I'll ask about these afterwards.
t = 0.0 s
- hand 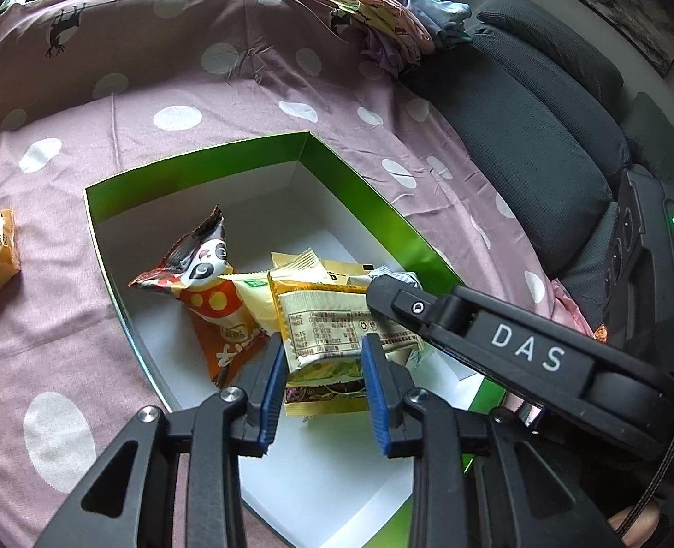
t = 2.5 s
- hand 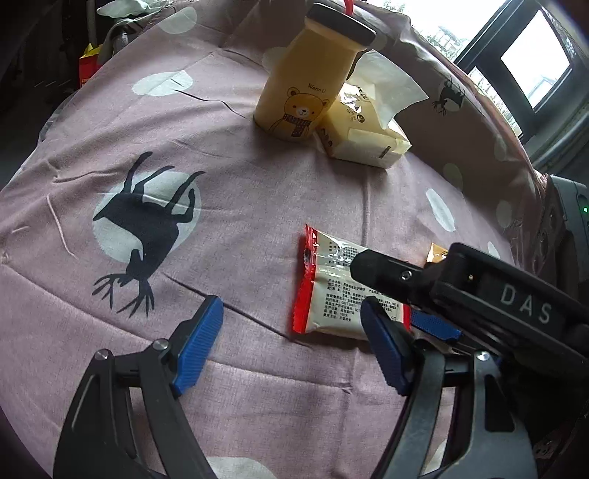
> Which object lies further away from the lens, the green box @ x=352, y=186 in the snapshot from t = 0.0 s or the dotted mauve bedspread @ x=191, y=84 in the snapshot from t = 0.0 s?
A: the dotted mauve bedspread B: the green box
A
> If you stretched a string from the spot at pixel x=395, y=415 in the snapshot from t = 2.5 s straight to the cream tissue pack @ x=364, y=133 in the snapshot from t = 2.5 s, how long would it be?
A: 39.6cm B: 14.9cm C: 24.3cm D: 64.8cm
C
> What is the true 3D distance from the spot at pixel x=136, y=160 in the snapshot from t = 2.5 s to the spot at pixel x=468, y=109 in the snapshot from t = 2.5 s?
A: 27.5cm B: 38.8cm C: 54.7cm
C
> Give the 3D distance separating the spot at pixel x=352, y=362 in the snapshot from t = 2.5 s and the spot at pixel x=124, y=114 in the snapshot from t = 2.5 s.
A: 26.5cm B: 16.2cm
A
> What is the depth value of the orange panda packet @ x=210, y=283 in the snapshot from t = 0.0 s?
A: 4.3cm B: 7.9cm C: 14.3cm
C
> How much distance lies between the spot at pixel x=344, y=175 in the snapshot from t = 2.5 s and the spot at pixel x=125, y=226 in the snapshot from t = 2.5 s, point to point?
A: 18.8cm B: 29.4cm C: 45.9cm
A
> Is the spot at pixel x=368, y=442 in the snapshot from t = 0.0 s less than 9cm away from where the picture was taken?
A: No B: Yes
A
